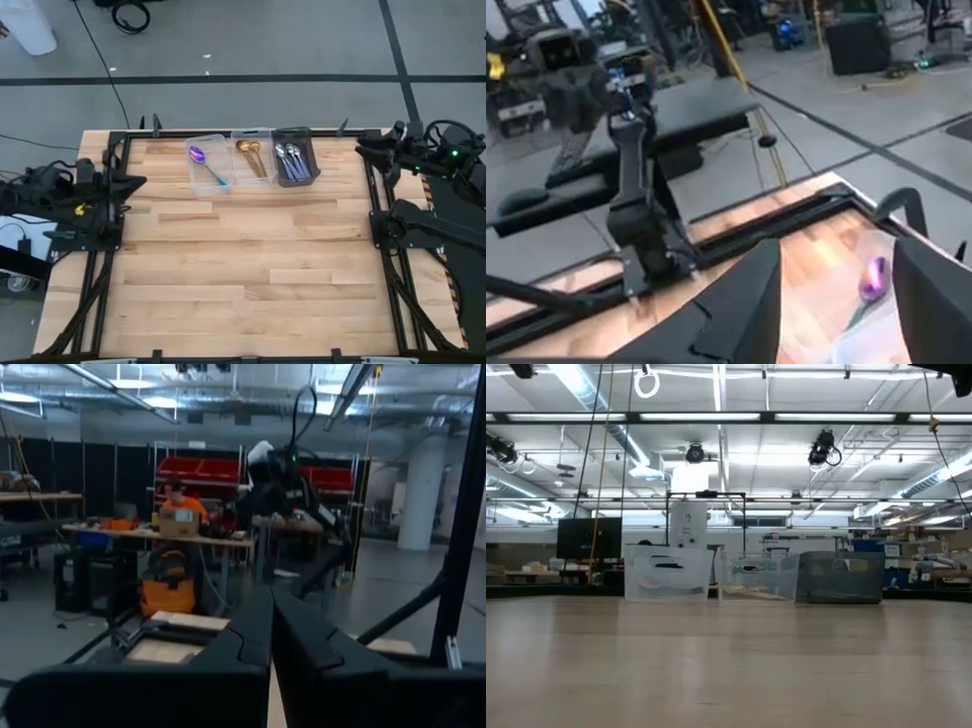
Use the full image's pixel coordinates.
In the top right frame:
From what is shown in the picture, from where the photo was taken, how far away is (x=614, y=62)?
26.10 inches

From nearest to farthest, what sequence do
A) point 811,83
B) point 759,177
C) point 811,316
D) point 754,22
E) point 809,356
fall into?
1. point 809,356
2. point 811,316
3. point 759,177
4. point 811,83
5. point 754,22

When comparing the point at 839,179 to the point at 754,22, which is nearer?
the point at 839,179

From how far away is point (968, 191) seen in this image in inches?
90.99

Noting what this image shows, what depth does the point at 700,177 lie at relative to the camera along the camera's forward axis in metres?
3.61

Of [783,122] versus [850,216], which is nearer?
[850,216]

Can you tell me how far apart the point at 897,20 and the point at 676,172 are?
2842 mm

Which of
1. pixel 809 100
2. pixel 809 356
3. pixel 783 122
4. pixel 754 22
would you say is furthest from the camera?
pixel 754 22

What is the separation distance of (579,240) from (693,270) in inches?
96.42

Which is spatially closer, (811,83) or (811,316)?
(811,316)

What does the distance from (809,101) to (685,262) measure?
3.83 m

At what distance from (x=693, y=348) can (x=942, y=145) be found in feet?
10.22

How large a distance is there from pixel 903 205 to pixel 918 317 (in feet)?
2.47

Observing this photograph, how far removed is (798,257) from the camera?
801 millimetres

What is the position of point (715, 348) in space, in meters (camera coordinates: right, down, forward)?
(-0.001, 0.020, 0.061)

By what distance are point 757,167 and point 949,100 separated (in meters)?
1.55

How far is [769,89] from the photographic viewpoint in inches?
206.26

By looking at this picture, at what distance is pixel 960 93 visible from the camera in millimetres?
3523

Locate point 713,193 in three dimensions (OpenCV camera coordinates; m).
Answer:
(-0.086, 0.074, 3.271)

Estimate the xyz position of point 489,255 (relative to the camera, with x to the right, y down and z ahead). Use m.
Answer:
(-1.495, 0.461, 3.338)

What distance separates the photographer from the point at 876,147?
314.8 cm

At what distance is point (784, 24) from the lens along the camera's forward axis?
5.88 m

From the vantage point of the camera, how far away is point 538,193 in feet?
4.18
